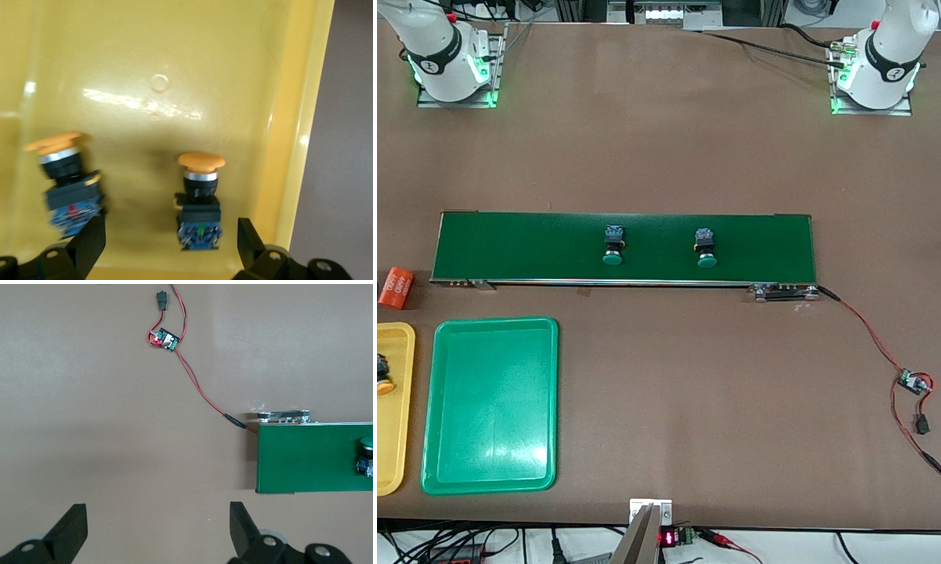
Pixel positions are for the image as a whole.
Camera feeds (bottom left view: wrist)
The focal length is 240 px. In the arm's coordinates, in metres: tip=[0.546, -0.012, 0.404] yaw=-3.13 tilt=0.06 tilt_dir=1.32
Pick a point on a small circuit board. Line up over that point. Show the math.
Small circuit board: at (164, 339)
Where the gripper would land: (173, 417)
Gap right in the image ≈ -0.017 m
Gap up in the image ≈ 0.178 m
Image right, in the arm's axes = (cos(yaw), sin(yaw)) = (cos(-3.13), sin(-3.13)) = (-1.000, -0.012)
Image up, in the arm's axes = (-sin(yaw), cos(yaw)) = (0.012, -1.000)
Move = gap right × image right + gap up × image up = -0.017 × (-1.000, -0.012) + 0.178 × (0.012, -1.000) = (0.019, -0.178) m
Goal = tip + move = (0.546, -0.012) + (0.019, -0.178) = (0.565, -0.190) m
Distance to move = √(0.019² + (-0.178)²) = 0.179 m
Lined up before the move (within 0.02 m)? 0.179 ≥ 0.02, so no
